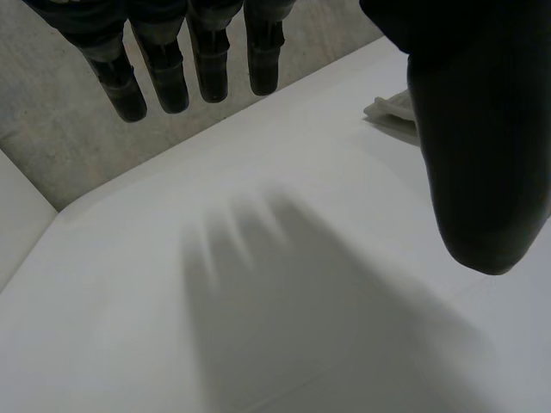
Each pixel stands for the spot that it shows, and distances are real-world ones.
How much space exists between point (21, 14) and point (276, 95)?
0.392 metres

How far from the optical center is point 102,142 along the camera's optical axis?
577mm

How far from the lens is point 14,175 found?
1.712 feet

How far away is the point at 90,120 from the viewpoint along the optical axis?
1.833ft

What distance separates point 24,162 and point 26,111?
84 millimetres

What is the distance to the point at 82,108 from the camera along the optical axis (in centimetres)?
54.8

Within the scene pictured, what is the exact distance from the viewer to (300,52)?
1.992 feet

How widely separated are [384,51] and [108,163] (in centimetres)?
50.3

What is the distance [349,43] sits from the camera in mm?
625

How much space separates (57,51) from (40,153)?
16.7 centimetres

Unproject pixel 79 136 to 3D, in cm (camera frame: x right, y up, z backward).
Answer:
(-33.0, 12.3, -56.3)

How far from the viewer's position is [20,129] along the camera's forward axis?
21.11 inches

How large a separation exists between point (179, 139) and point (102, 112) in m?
0.131

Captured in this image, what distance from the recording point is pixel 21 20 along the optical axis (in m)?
0.484

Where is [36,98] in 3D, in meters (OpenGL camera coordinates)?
(-0.377, 0.174, -0.526)

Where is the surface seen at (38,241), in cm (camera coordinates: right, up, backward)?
(-34.0, -4.6, -47.8)

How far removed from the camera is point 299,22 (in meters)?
0.587

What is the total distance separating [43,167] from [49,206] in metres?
0.068
